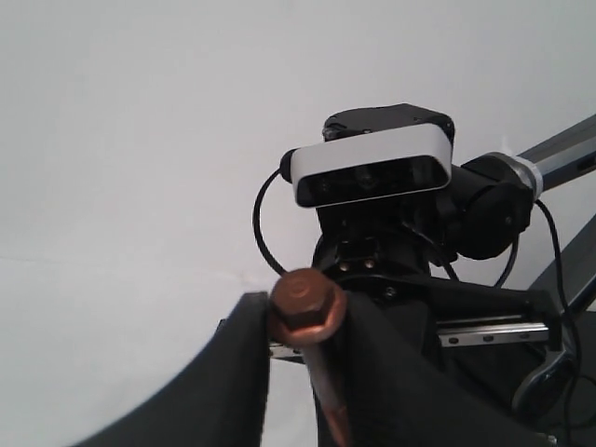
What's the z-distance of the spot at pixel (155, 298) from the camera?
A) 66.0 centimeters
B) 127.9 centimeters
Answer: A
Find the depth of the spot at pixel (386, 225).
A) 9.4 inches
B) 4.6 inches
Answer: A
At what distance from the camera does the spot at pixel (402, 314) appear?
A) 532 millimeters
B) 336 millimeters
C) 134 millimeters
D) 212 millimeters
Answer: D
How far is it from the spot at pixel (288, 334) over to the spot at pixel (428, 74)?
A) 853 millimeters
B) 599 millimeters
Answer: B
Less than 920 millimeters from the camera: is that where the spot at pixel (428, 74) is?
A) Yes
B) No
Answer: A
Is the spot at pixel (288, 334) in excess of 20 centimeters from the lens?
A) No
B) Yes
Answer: A
